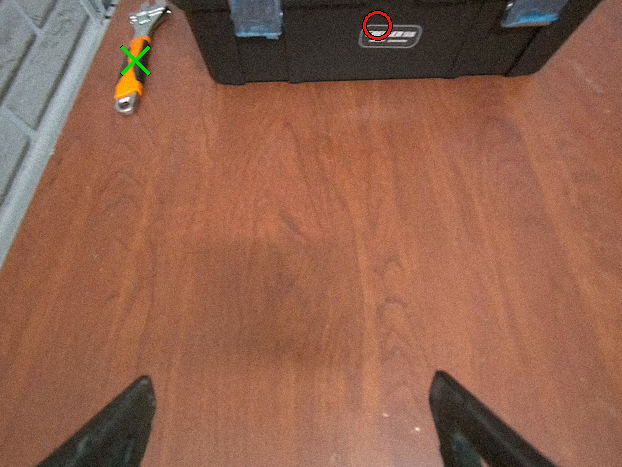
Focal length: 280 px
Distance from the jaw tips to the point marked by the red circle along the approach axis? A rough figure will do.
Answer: 27 centimeters
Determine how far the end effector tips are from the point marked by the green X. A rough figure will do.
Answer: 43 centimeters
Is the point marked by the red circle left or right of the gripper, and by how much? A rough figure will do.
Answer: right 8 centimeters
